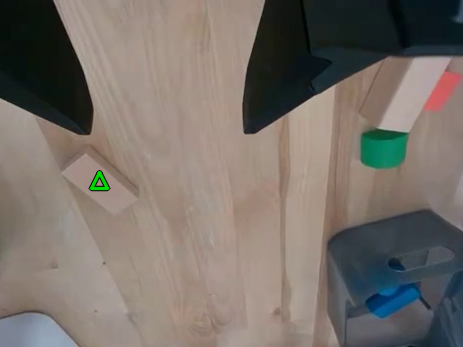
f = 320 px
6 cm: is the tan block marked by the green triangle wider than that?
no
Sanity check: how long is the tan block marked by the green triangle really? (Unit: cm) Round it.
6 cm
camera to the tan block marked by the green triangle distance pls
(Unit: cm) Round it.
26 cm
